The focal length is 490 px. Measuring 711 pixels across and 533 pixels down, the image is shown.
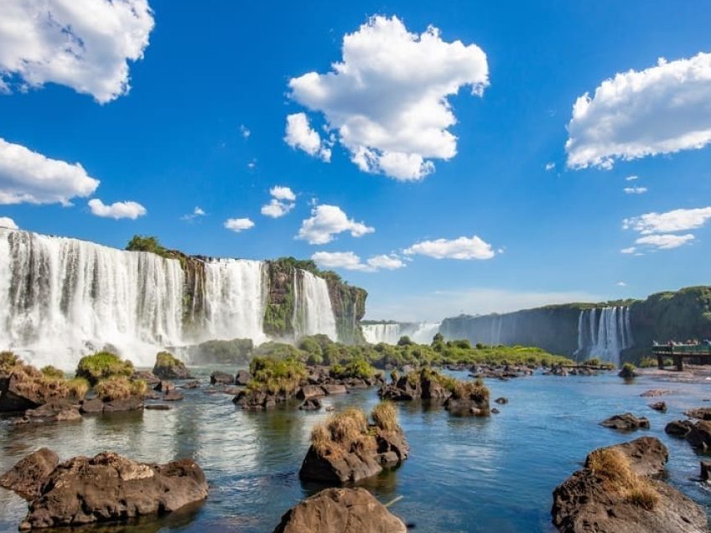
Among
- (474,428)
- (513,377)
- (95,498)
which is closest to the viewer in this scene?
(95,498)

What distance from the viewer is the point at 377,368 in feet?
259

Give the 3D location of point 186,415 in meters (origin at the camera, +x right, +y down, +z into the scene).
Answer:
(-10.32, 9.18, 30.84)

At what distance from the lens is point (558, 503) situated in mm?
12878

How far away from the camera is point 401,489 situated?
15.8 meters

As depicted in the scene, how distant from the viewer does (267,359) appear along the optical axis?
44.2 metres

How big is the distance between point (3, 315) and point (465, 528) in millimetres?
63052

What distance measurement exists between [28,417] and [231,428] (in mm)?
11437

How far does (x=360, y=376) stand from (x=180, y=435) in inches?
1140

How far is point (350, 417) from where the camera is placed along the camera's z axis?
19673 millimetres

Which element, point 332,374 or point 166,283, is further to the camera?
point 166,283

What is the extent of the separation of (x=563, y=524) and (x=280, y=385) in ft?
94.0

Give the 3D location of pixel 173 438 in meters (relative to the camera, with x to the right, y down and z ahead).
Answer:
(-8.54, 8.17, 23.76)

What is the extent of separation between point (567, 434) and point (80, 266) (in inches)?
2372

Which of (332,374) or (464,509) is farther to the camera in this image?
(332,374)

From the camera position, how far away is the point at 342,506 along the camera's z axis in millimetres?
10748

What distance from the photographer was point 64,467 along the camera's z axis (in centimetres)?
1430

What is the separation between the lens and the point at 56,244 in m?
61.9

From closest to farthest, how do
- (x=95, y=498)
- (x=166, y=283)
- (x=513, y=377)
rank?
(x=95, y=498) → (x=513, y=377) → (x=166, y=283)

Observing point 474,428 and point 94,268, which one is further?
point 94,268

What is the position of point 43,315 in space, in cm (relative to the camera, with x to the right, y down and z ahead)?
(-3686, 588, 6019)

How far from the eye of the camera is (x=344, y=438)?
18.7m

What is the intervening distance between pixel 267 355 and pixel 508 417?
4887 cm
